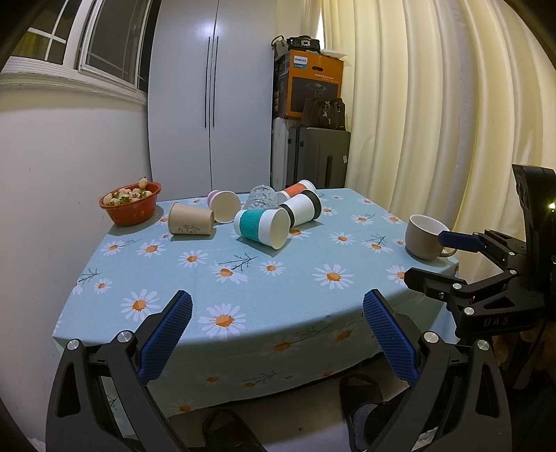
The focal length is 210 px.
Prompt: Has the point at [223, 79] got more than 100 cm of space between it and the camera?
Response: yes

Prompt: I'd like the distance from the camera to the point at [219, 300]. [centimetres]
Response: ~28.4 cm

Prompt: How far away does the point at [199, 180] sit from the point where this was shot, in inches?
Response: ~65.0 in

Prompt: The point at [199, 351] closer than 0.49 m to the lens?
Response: yes

